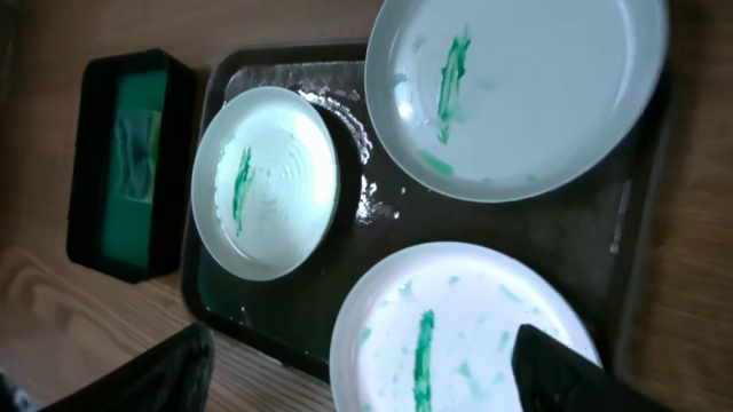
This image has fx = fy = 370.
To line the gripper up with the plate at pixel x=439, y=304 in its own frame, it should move 0.056 m to the right and 0.113 m down.
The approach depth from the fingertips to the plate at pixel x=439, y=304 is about 0.151 m.
